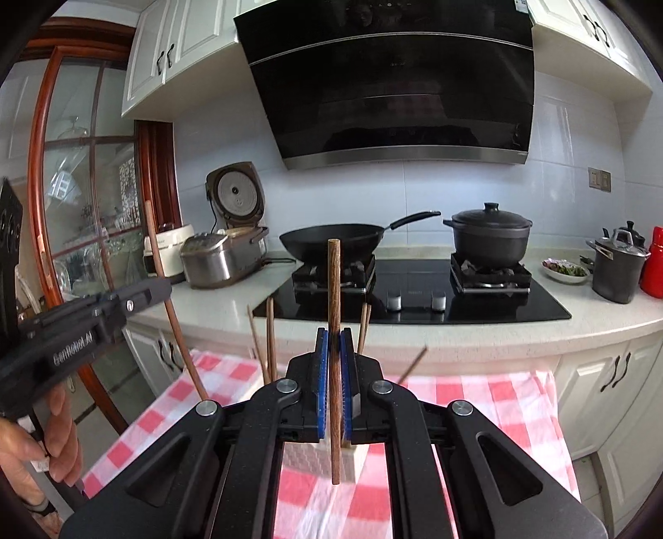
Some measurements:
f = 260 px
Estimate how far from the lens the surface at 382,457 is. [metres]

0.311 m

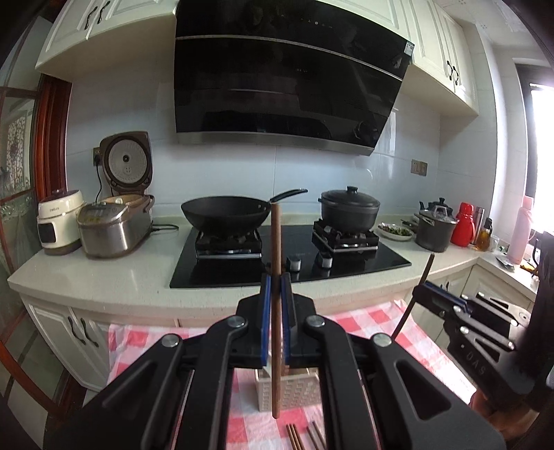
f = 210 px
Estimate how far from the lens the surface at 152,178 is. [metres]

0.858 m

